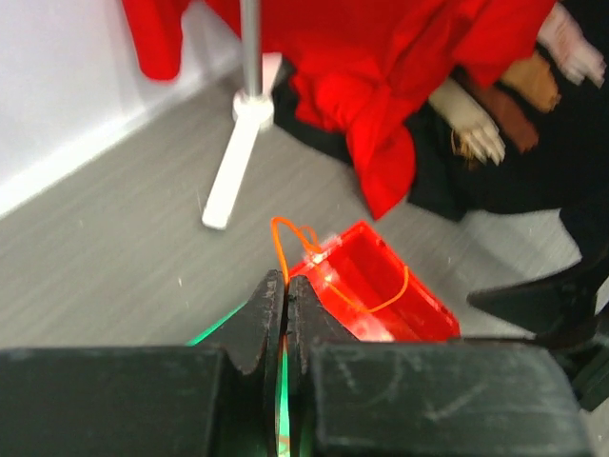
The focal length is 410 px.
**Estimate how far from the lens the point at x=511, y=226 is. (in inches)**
I'd estimate 21.5 in.

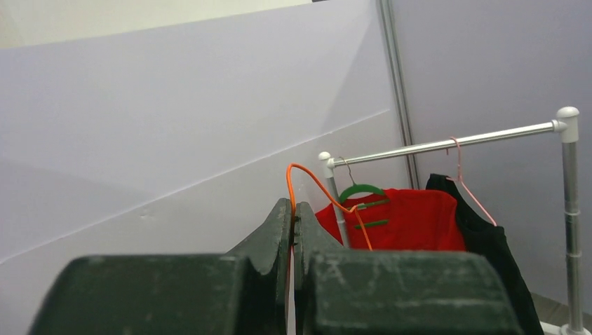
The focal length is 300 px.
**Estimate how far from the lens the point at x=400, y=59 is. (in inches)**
I'd estimate 39.2 in.

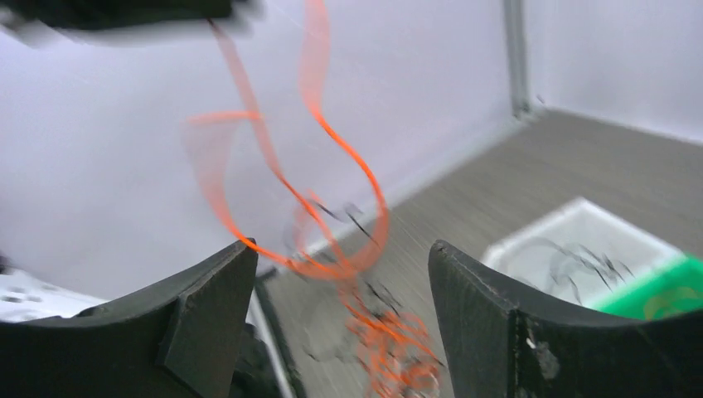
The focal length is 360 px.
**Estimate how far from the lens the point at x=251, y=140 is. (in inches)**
I'd estimate 24.9 in.

